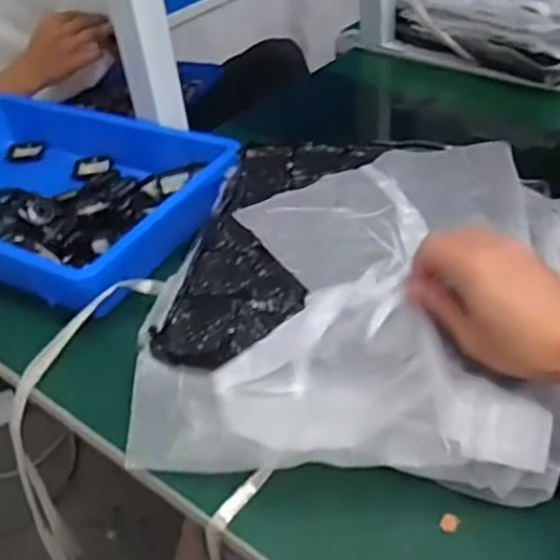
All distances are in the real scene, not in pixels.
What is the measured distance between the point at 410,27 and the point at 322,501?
0.760m

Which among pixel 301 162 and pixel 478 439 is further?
pixel 301 162

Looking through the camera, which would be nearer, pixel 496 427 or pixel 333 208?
pixel 496 427

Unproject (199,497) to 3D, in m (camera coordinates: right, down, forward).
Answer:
(-0.055, 0.150, 0.453)

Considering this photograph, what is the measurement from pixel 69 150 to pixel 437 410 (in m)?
0.594

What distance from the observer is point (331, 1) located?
1.702m

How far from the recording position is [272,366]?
1.402 feet

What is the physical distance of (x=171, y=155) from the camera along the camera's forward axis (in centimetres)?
75.4

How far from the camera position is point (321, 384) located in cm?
42.7

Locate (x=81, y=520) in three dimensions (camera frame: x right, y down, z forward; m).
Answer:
(-0.362, 0.441, 1.206)

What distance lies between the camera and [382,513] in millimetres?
429

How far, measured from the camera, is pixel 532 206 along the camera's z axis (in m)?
0.572

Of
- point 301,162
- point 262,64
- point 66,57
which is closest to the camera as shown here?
point 301,162

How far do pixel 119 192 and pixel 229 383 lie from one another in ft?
1.136

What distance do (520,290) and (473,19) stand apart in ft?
2.152

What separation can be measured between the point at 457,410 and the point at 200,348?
0.589 ft

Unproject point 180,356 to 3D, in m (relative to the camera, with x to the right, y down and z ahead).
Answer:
(-0.069, 0.054, 0.467)

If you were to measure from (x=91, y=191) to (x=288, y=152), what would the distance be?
21.5 cm

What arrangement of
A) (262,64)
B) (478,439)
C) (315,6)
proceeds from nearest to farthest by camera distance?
(478,439), (262,64), (315,6)

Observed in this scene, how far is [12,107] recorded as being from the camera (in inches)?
32.60

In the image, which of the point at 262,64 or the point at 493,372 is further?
the point at 262,64

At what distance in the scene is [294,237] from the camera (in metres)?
0.549

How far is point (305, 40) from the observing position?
179.0 centimetres
